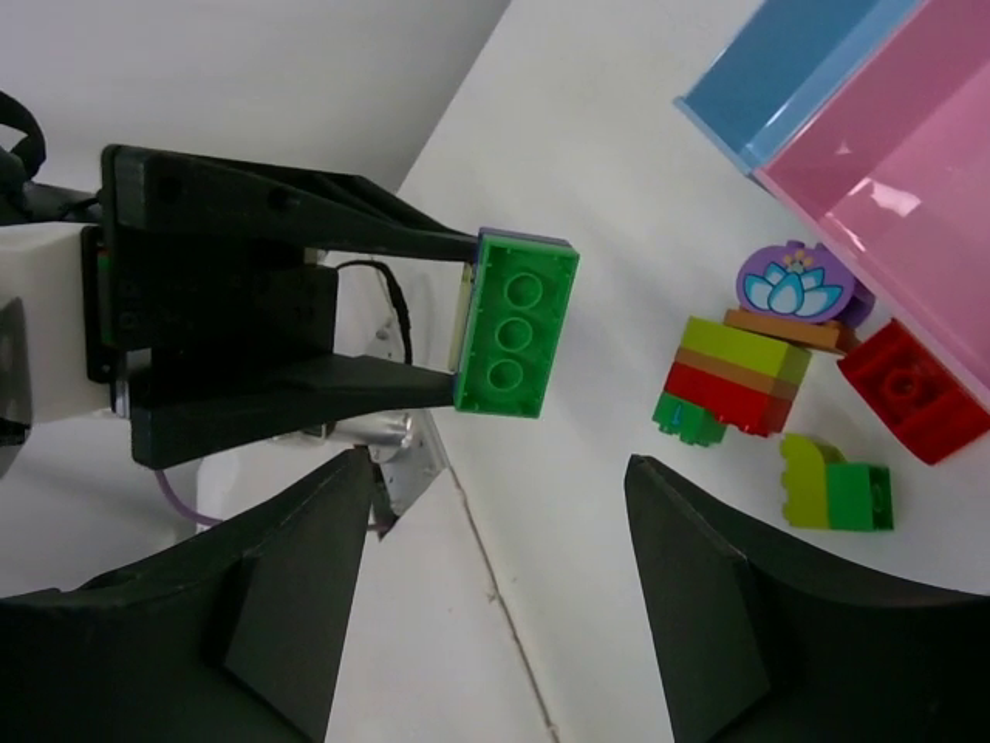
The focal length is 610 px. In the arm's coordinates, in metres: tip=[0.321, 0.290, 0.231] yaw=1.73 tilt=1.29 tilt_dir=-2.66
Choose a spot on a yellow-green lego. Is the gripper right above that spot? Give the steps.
Yellow-green lego: pixel (771, 356)
Where the gripper would land: (832, 508)
Error right in the image ≈ -0.018 m
Error up in the image ≈ 0.080 m
Image right, in the arm's axes = (cos(yaw), sin(yaw)) = (cos(1.73), sin(1.73)) = (-0.159, 0.987)
Image up, in the arm's axes = (-sin(yaw), cos(yaw)) = (-0.987, -0.159)
Move = error right × image right + error up × image up = -0.018 × (-0.159, 0.987) + 0.080 × (-0.987, -0.159) = (-0.076, -0.030) m
New position = tip + move = (0.321, 0.290) + (-0.076, -0.030) = (0.245, 0.260) m
Distance to move = √((-0.076)² + (-0.030)²) = 0.082 m
Lined up (within 0.02 m)? 0.082 ≥ 0.02, so no
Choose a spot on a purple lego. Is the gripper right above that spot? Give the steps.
Purple lego: pixel (795, 282)
Where the gripper would land: (832, 508)
Error right in the image ≈ 0.001 m
Error up in the image ≈ 0.115 m
Image right, in the arm's axes = (cos(yaw), sin(yaw)) = (cos(1.73), sin(1.73)) = (-0.159, 0.987)
Image up, in the arm's axes = (-sin(yaw), cos(yaw)) = (-0.987, -0.159)
Move = error right × image right + error up × image up = 0.001 × (-0.159, 0.987) + 0.115 × (-0.987, -0.159) = (-0.114, -0.017) m
New position = tip + move = (0.321, 0.290) + (-0.114, -0.017) = (0.207, 0.273) m
Distance to move = √((-0.114)² + (-0.017)²) = 0.115 m
Lined up (within 0.02 m)? 0.115 ≥ 0.02, so no
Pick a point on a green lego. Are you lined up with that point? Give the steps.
Green lego: pixel (678, 417)
Where the gripper would land: (832, 508)
Error right in the image ≈ -0.078 m
Error up in the image ≈ 0.058 m
Image right, in the arm's axes = (cos(yaw), sin(yaw)) = (cos(1.73), sin(1.73)) = (-0.159, 0.987)
Image up, in the arm's axes = (-sin(yaw), cos(yaw)) = (-0.987, -0.159)
Move = error right × image right + error up × image up = -0.078 × (-0.159, 0.987) + 0.058 × (-0.987, -0.159) = (-0.045, -0.086) m
New position = tip + move = (0.321, 0.290) + (-0.045, -0.086) = (0.276, 0.204) m
Distance to move = √((-0.045)² + (-0.086)²) = 0.097 m
Lined up (within 0.02 m)? 0.097 ≥ 0.02, so no
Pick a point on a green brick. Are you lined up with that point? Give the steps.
Green brick: pixel (523, 271)
Where the gripper would land: (832, 508)
Error right in the image ≈ -0.019 m
Error up in the image ≈ 0.069 m
Image right, in the arm's axes = (cos(yaw), sin(yaw)) = (cos(1.73), sin(1.73)) = (-0.159, 0.987)
Image up, in the arm's axes = (-sin(yaw), cos(yaw)) = (-0.987, -0.159)
Move = error right × image right + error up × image up = -0.019 × (-0.159, 0.987) + 0.069 × (-0.987, -0.159) = (-0.065, -0.030) m
New position = tip + move = (0.321, 0.290) + (-0.065, -0.030) = (0.256, 0.260) m
Distance to move = √((-0.065)² + (-0.030)²) = 0.072 m
Lined up (within 0.02 m)? 0.072 ≥ 0.02, so no
